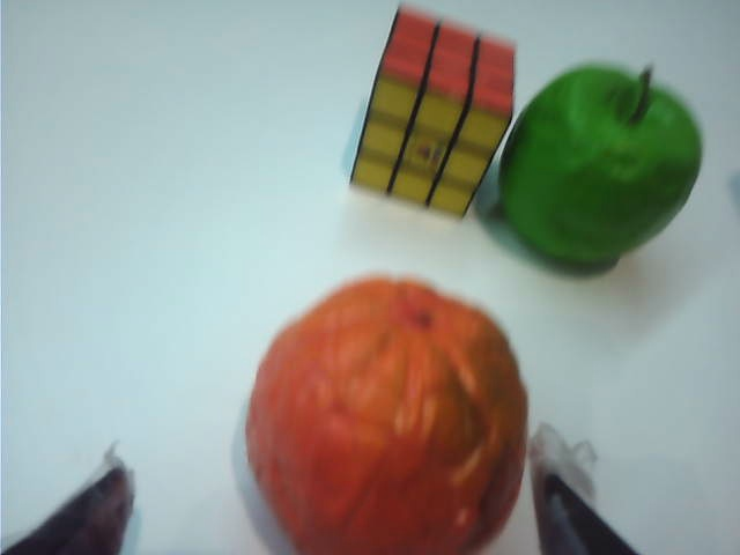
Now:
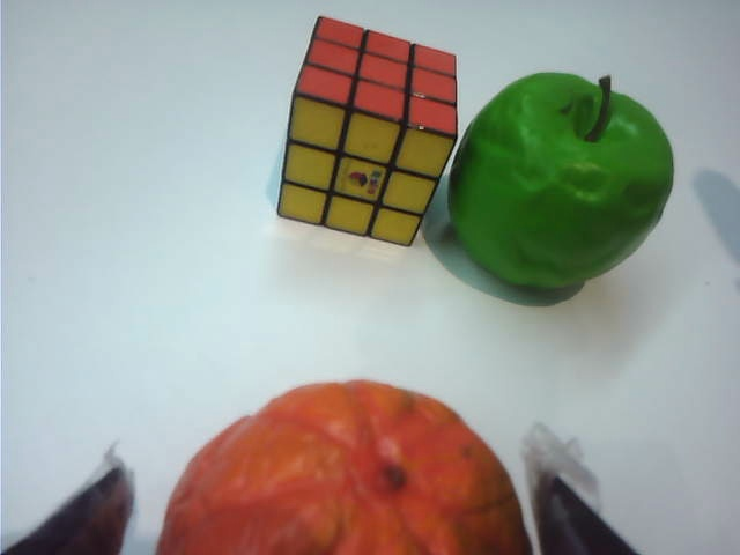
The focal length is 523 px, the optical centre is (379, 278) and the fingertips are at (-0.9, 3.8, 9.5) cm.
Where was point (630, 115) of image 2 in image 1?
[666, 105]
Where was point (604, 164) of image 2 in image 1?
[638, 146]
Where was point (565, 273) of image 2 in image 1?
[599, 246]
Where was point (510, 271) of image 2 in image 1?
[549, 242]
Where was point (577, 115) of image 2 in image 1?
[619, 103]
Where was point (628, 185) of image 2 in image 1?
[658, 165]
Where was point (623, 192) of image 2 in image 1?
[654, 172]
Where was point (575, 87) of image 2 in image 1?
[619, 79]
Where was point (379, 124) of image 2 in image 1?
[446, 105]
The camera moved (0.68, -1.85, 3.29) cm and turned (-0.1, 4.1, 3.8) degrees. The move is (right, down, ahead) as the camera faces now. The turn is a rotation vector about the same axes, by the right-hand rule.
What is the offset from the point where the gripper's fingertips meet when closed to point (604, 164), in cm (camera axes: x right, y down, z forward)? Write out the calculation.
Same point in image 1: (638, 146)
Lens distortion: small
Corrected for the turn = (638, 146) rotated by (0.1, -4.1, -3.8) degrees = (584, 134)
Shift in y = 134 - 164 = -30 px
Pixels from centre = 134 - 278 = -144 px
Depth = (focal length * move down - pixels from centre * move ahead) / shift = (523 * (-1.85) - (-144) * 3.29) / (-30) = (-967.55 - (-473.76)) / (-30) = -493.79 / (-30) = 16.5 cm
Right of the camera = (x - centre x) * depth / focal length = (604 - 379) * 16.5 / 523 = 7.1 cm
Down from the camera = (y - centre y) * depth / focal length = (164 - 278) * 16.5 / 523 = -3.6 cm
Offset = (right, down, depth) - fingertips = (7.1, -3.6, 16.5) - (-0.9, 3.8, 9.5) = (8.0, -7.4, 7.0) cm
Would the fingertips close on that exact spot? no
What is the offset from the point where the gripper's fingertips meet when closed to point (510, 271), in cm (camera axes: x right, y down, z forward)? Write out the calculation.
Same point in image 1: (549, 242)
Lens distortion: small
Corrected for the turn = (549, 242) rotated by (0.1, -4.1, -3.8) degrees = (506, 232)
Shift in y = 232 - 271 = -39 px
Pixels from centre = 232 - 278 = -46 px
Depth = (focal length * move down - pixels from centre * move ahead) / shift = (523 * (-1.85) - (-46) * 3.29) / (-39) = (-967.55 - (-151.34)) / (-39) = -816.21 / (-39) = 20.9 cm
Right of the camera = (x - centre x) * depth / focal length = (510 - 379) * 20.9 / 523 = 5.2 cm
Down from the camera = (y - centre y) * depth / focal length = (271 - 278) * 20.9 / 523 = -0.3 cm
Offset = (right, down, depth) - fingertips = (5.2, -0.3, 20.9) - (-0.9, 3.8, 9.5) = (6.1, -4.1, 11.4) cm
Would the fingertips close on that exact spot? no
